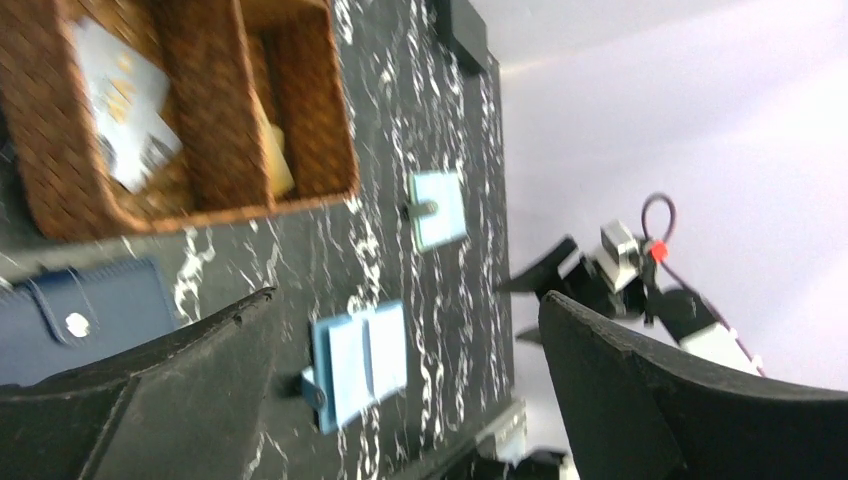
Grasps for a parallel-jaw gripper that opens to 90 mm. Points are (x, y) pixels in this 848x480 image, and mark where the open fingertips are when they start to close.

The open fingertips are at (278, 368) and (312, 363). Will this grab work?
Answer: No

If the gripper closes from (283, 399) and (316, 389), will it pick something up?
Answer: Yes

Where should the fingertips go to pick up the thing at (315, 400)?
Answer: [[298, 356], [303, 426]]

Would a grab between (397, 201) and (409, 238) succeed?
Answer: No

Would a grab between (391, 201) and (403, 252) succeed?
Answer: No

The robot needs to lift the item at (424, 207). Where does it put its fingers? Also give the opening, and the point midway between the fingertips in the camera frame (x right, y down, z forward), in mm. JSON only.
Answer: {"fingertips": [[408, 185], [420, 233]], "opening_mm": 65, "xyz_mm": [-2, -44, 563]}

